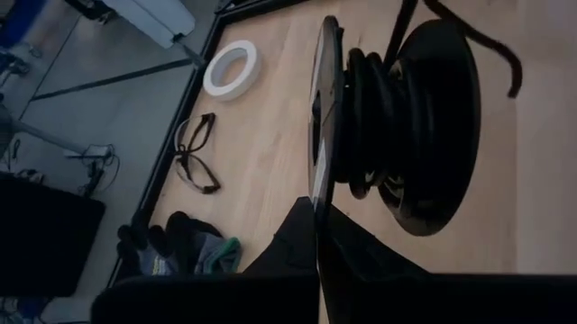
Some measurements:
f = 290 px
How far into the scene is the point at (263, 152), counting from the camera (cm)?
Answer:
40.9 cm
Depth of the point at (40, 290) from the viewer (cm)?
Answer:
164.4 cm
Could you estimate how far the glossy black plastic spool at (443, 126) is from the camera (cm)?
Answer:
8.6 cm
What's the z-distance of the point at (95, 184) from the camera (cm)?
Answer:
219.8 cm
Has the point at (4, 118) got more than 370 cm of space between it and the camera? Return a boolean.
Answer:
false
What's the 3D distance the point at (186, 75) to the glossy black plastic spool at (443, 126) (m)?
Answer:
2.306 m
